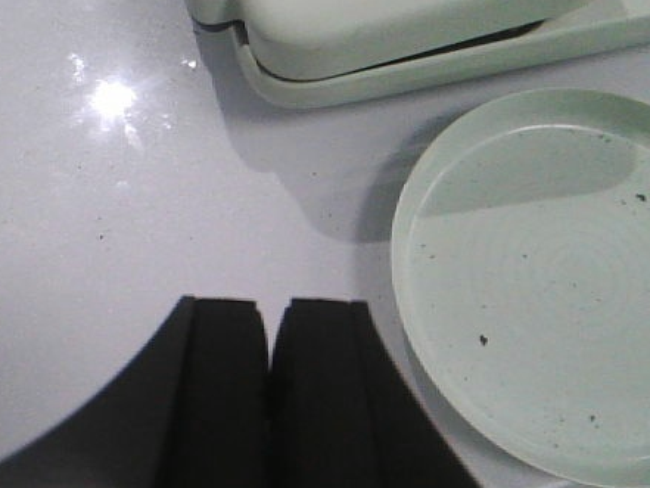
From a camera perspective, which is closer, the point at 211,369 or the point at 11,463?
the point at 11,463

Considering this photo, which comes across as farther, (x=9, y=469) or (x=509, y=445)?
(x=509, y=445)

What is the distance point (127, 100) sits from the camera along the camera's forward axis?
1.220 ft

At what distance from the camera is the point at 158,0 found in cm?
39.2

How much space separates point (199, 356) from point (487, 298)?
270mm

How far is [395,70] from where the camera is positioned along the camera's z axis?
32.2 centimetres

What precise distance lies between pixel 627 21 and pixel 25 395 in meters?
0.320

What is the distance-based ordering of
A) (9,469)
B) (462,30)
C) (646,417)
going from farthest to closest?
1. (646,417)
2. (462,30)
3. (9,469)

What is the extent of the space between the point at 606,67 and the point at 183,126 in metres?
0.227

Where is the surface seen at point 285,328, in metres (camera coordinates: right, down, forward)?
(-0.006, 0.012, 0.110)

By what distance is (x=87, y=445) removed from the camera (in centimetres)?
7.4

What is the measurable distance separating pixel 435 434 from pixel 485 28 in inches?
10.02

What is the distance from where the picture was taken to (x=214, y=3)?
303 mm

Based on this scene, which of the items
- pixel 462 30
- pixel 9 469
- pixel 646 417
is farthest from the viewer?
pixel 646 417

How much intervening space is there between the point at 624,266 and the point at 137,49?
26.9cm

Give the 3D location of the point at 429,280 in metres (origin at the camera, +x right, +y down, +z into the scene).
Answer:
(0.049, 0.017, 0.351)

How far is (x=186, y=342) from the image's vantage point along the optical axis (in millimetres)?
99

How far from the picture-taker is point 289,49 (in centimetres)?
28.8

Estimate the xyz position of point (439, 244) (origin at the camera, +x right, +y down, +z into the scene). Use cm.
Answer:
(5.5, 0.0, 35.7)

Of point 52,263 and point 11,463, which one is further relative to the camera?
point 52,263

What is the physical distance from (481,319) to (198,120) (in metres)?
0.171

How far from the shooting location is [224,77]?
380 millimetres

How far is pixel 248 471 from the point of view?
77 mm
